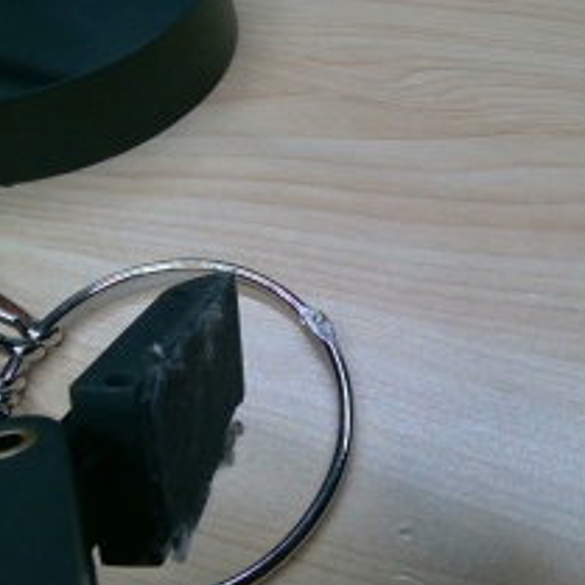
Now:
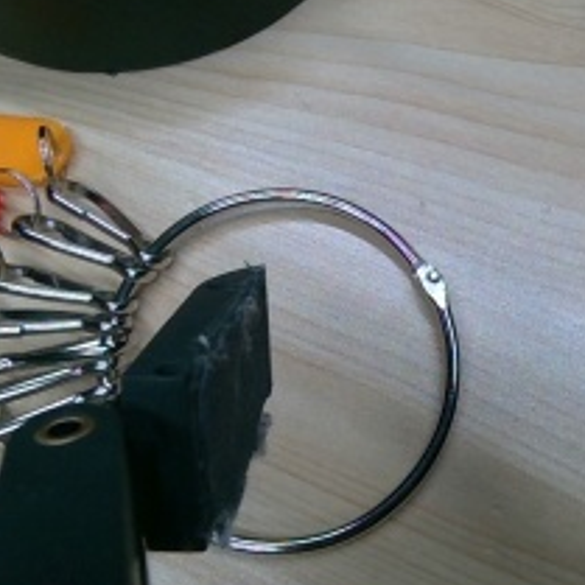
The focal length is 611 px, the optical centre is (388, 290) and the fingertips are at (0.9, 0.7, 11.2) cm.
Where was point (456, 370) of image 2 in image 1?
[348, 405]
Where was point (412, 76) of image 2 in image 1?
[291, 161]
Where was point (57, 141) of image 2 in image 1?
out of view
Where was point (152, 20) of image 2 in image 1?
[44, 129]
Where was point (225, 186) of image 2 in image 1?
[115, 266]
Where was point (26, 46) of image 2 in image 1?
out of view
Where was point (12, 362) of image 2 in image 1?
out of view
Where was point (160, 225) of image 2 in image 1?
[49, 306]
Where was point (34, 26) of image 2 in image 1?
out of view
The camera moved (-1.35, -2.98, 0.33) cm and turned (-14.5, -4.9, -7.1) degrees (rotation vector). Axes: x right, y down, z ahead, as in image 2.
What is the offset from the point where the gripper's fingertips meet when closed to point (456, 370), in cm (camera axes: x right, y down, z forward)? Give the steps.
Match in image 1: (348, 405)
Lens distortion: small
Corrected for the turn = (348, 405) rotated by (14.5, 4.9, 7.1) degrees = (397, 247)
Disparity in y = 247 - 370 = -123 px
Pixels from centre = 247 - 290 = -43 px
Depth = (focal length × move down - pixels from centre × move ahead) / disparity = (611 × (-2.98) - (-43) × 0.33) / (-123) = (-1820.78 - (-14.19)) / (-123) = -1806.59 / (-123) = 14.7 cm
Right of the camera = (x - centre x) × depth / focal length = (456 - 388) × 14.7 / 611 = 1.6 cm
Down from the camera = (y - centre y) × depth / focal length = (370 - 290) × 14.7 / 611 = 1.9 cm
From the fingertips = (right, down, depth) - fingertips = (1.6, 1.9, 14.7) - (0.9, 0.7, 11.2) = (0.7, 1.2, 3.5) cm
Would the fingertips close on that exact spot? no
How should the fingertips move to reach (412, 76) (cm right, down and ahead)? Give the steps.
Match in image 1: (291, 161)
Lens distortion: small
Corrected for the turn = (291, 161) rotated by (14.5, 4.9, 7.1) degrees = (366, -20)
Disparity in y = -20 - 76 = -96 px
Pixels from centre = -20 - 290 = -310 px
Depth = (focal length × move down - pixels from centre × move ahead) / disparity = (611 × (-2.98) - (-310) × 0.33) / (-96) = (-1820.78 - (-102.3)) / (-96) = -1718.48 / (-96) = 17.9 cm
Right of the camera = (x - centre x) × depth / focal length = (412 - 388) × 17.9 / 611 = 0.7 cm
Down from the camera = (y - centre y) × depth / focal length = (76 - 290) × 17.9 / 611 = -6.3 cm
From the fingertips = (right, down, depth) - fingertips = (0.7, -6.3, 17.9) - (0.9, 0.7, 11.2) = (-0.2, -7.0, 6.7) cm
Would the fingertips close on that exact spot? no
